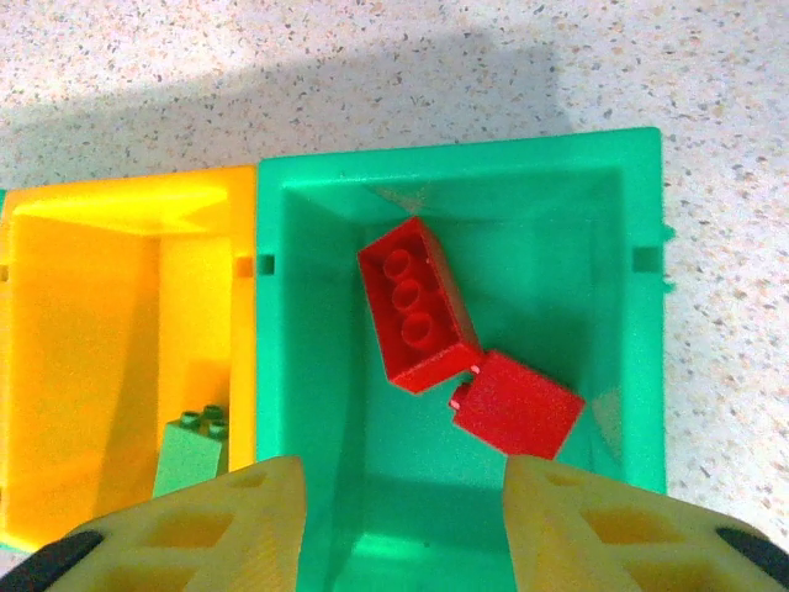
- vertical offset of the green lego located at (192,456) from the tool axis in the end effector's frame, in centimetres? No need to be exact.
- The gripper's vertical error to the green lego located at (192,456), expressed in its own frame, is 9 centimetres down.
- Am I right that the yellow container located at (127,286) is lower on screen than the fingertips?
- No.
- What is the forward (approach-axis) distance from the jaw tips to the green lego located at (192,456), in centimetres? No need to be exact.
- About 9 centimetres, forward only.
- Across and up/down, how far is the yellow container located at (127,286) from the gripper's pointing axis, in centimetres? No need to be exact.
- Aligning the claw with the yellow container located at (127,286) in the gripper's own frame takes 14 centimetres left and 3 centimetres down.
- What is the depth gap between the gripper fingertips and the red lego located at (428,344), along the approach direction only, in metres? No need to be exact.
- The red lego located at (428,344) is 0.08 metres ahead.
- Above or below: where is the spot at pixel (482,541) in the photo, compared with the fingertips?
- The spot at pixel (482,541) appears below the fingertips in the photo.
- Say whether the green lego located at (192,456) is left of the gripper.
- Yes
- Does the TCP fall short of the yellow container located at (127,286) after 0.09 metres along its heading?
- Yes
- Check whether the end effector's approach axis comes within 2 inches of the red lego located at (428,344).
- Yes
